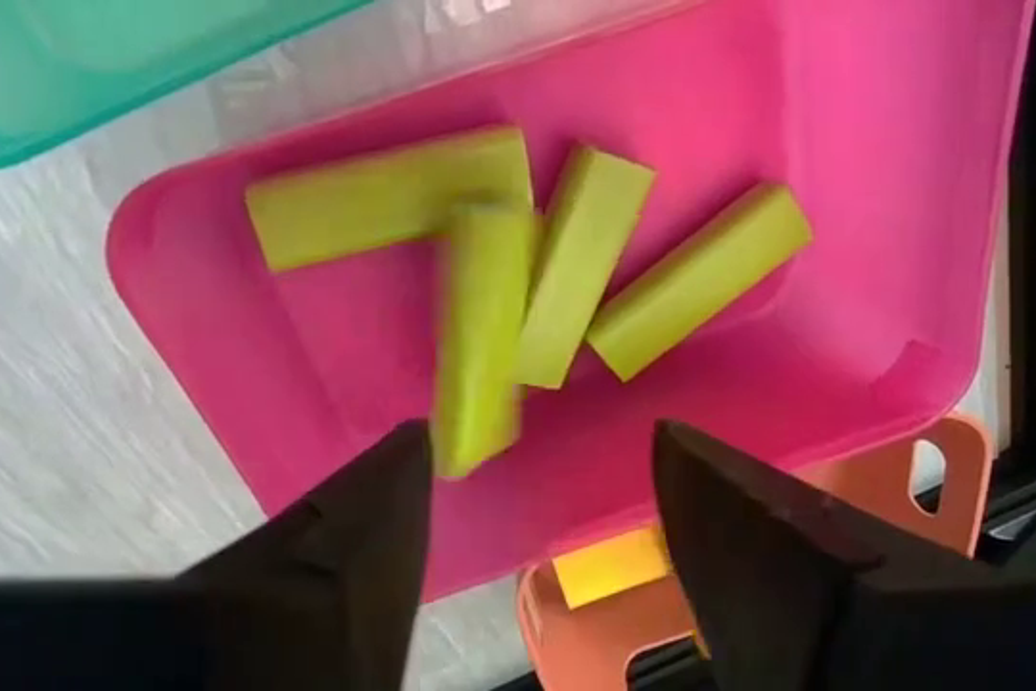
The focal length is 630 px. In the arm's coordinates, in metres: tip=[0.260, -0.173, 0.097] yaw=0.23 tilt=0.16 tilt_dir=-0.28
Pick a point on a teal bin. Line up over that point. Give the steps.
Teal bin: at (2, 75)
Where the gripper would land: (484, 316)
Gap right in the picture ≈ -0.119 m
Gap up in the picture ≈ 0.059 m
Picture right, in the arm's axes = (cos(yaw), sin(yaw)) = (cos(0.23), sin(0.23)) = (0.974, 0.228)
Picture up, in the arm's axes = (-sin(yaw), cos(yaw)) = (-0.228, 0.974)
Move = gap right × picture right + gap up × picture up = -0.119 × (0.974, 0.228) + 0.059 × (-0.228, 0.974) = (-0.129, 0.030) m
New position = tip + move = (0.260, -0.173) + (-0.129, 0.030) = (0.131, -0.143) m
Distance to move = √((-0.129)² + 0.030²) = 0.132 m
Already lined up (within 0.02 m)? 0.132 ≥ 0.02, so no
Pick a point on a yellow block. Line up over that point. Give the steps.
Yellow block: at (338, 210)
Where the gripper would land: (484, 316)
Gap right in the picture ≈ -0.037 m
Gap up in the picture ≈ 0.025 m
Picture right, in the arm's axes = (cos(yaw), sin(yaw)) = (cos(0.23), sin(0.23)) = (0.974, 0.228)
Picture up, in the arm's axes = (-sin(yaw), cos(yaw)) = (-0.228, 0.974)
Move = gap right × picture right + gap up × picture up = -0.037 × (0.974, 0.228) + 0.025 × (-0.228, 0.974) = (-0.042, 0.016) m
New position = tip + move = (0.260, -0.173) + (-0.042, 0.016) = (0.218, -0.157) m
Distance to move = √((-0.042)² + 0.016²) = 0.045 m
Already lined up (within 0.02 m)? 0.045 ≥ 0.02, so no
